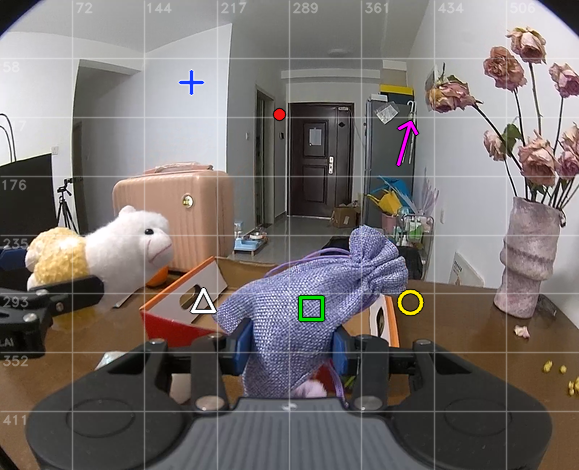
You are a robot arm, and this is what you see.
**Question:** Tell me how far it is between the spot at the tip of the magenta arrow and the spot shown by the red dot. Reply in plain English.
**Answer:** As the crow flies, the spot at the tip of the magenta arrow to the spot shown by the red dot is 2.32 m.

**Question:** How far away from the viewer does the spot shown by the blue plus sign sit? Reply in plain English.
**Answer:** Relative to the camera, the spot shown by the blue plus sign sits at a depth of 2.38 m.

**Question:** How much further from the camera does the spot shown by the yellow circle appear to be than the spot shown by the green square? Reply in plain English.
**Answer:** The difference in camera distance, the spot shown by the yellow circle minus the spot shown by the green square, is 0.36 m.

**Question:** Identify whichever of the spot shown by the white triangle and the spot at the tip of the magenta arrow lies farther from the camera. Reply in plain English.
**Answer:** Of the spot shown by the white triangle and the spot at the tip of the magenta arrow, the more distant from the viewpoint is the spot at the tip of the magenta arrow.

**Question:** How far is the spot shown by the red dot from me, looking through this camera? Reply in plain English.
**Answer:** The spot shown by the red dot is at a depth of 3.94 m.

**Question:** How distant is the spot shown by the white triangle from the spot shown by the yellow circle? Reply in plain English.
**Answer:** The actual distance between the spot shown by the yellow circle and the spot shown by the white triangle is close to 0.39 m.

